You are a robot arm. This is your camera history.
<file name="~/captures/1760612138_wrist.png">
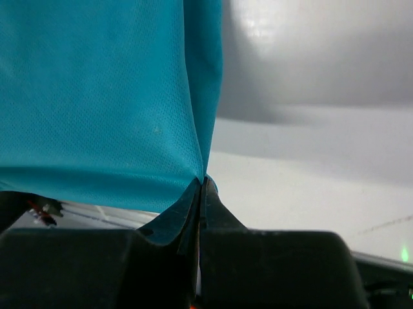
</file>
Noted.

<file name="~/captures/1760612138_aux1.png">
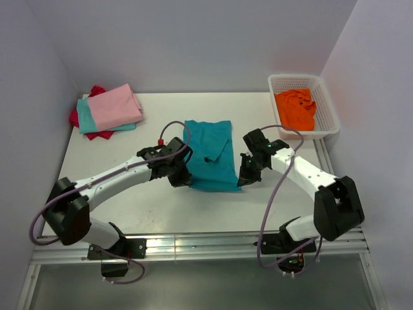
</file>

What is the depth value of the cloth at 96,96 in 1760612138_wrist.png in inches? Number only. 6.5
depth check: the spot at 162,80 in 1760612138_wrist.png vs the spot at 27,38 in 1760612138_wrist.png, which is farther spot at 27,38 in 1760612138_wrist.png
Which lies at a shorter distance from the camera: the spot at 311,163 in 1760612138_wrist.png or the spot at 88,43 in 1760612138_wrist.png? spot at 88,43 in 1760612138_wrist.png
